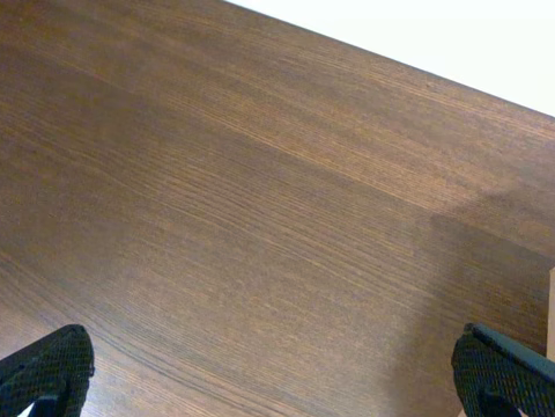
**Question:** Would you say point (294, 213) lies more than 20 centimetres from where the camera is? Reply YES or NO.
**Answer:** YES

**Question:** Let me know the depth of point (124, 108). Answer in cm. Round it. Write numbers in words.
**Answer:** Forty-four centimetres

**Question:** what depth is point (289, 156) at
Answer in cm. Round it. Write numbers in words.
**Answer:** Forty-two centimetres

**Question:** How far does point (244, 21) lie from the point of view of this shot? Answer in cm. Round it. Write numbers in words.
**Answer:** Forty-five centimetres

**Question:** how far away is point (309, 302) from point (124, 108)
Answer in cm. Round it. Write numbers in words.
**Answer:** Thirty-one centimetres

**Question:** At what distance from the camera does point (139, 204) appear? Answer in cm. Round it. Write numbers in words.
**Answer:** Forty-two centimetres

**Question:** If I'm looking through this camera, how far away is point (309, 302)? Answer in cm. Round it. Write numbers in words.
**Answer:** Thirty-nine centimetres

